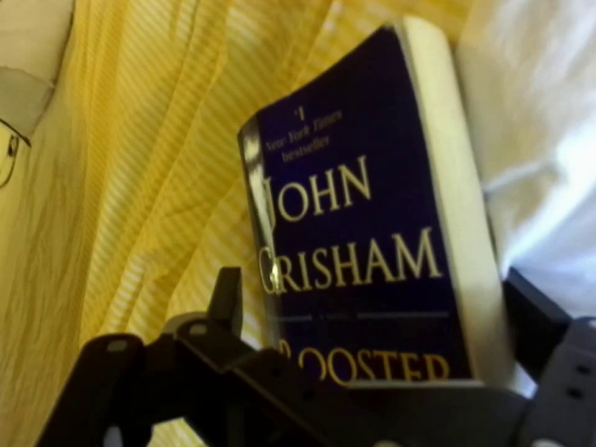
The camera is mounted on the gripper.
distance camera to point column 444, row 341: 13.5 cm
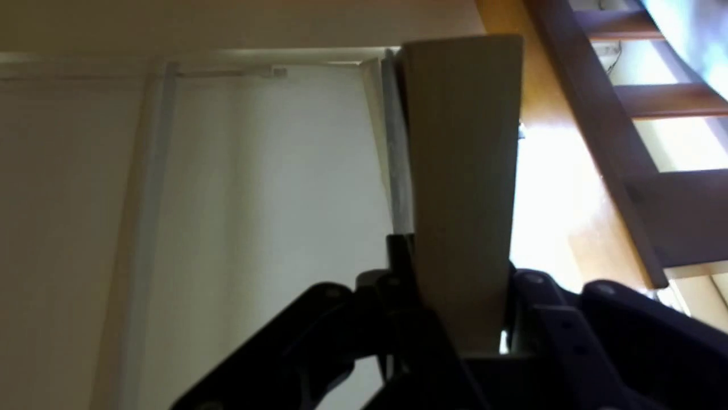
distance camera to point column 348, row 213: 38.0 cm
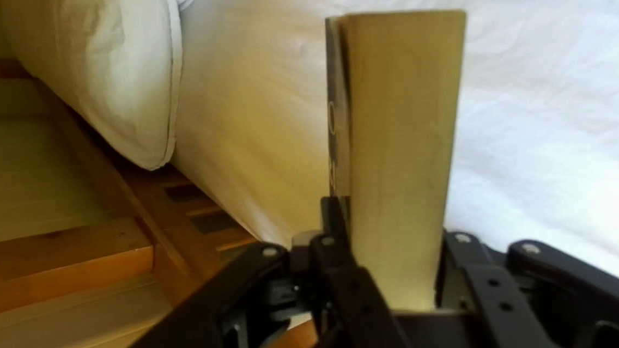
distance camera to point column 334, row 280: 9.9 cm
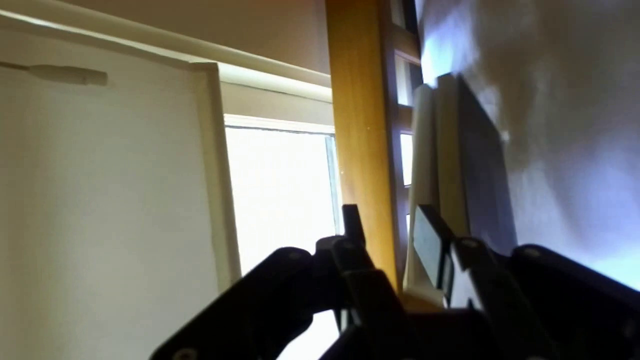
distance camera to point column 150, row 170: 30.0 cm
